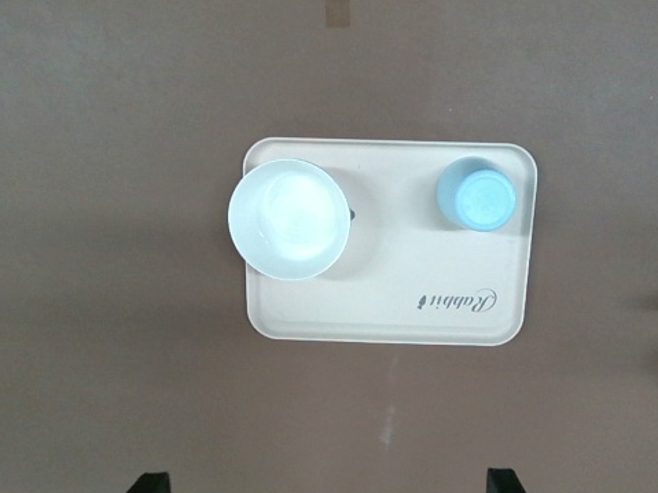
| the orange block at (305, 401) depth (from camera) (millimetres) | not in frame |
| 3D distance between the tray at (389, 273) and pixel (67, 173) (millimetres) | 364 |
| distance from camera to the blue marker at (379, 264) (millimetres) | not visible |
